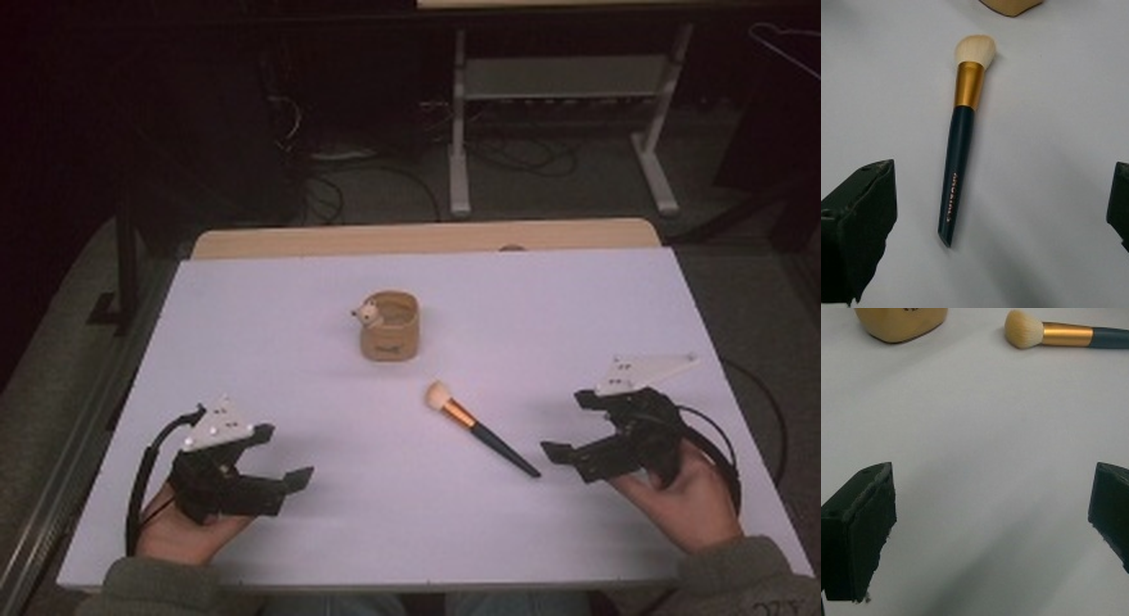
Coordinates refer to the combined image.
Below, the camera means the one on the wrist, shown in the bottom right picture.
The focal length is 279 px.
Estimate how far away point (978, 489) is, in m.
0.17
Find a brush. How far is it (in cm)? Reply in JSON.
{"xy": [1088, 335], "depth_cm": 24.6}
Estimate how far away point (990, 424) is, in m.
0.20
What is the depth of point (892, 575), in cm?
14.4
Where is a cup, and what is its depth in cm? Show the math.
Pixel: (901, 322)
Endpoints: (862, 326), (937, 326)
Size in pixels = 937 − 862 = 75 px
True size ≈ 6.5 cm
Depth = focal length × true size / size in pixels = 279 × 6.5 / 75 = 24.2 cm
